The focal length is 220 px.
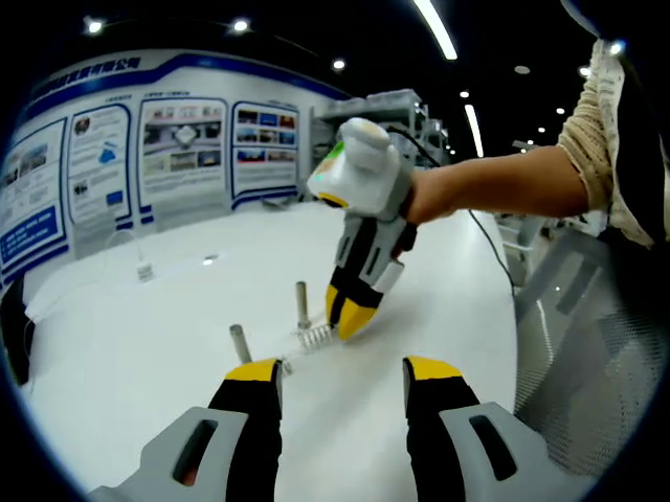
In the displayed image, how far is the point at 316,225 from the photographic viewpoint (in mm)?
777

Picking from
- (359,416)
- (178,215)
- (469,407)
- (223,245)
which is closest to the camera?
(469,407)

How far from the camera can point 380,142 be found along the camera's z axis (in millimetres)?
147

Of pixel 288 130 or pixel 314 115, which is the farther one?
pixel 314 115

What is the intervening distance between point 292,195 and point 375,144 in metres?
2.732

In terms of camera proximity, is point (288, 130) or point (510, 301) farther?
point (288, 130)

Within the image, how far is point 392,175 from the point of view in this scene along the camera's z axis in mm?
165

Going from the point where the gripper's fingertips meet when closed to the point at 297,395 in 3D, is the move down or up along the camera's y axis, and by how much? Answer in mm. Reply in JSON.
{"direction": "down", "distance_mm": 61}

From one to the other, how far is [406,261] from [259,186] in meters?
2.271

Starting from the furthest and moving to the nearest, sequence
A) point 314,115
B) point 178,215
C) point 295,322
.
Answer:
point 314,115 > point 178,215 > point 295,322

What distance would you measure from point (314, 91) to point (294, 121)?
64.6 cm

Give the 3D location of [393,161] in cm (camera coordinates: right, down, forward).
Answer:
(4.4, -7.6, 16.3)

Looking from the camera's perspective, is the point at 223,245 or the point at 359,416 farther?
the point at 223,245

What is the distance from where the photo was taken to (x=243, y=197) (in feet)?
7.154

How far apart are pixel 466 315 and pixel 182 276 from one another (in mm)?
502

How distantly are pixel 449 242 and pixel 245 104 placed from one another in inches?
95.46

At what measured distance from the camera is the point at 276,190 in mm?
2516

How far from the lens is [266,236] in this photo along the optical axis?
2.074 feet

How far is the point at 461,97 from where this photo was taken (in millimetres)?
3263

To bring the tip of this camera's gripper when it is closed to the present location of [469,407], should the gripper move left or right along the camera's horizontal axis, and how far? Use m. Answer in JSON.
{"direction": "right", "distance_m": 0.043}

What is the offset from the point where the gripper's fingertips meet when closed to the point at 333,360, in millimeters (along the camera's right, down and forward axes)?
(-8, 45, 89)

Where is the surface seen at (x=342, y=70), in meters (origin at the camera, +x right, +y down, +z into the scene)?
(0.074, -3.028, 2.680)

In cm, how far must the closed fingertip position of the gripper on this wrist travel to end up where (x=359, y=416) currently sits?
7.5

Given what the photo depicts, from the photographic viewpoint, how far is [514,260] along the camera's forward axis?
3.180 feet

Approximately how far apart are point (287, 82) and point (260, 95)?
0.486m

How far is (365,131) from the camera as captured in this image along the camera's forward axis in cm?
14.5

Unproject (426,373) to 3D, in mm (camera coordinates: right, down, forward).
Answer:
(40, 53, 84)
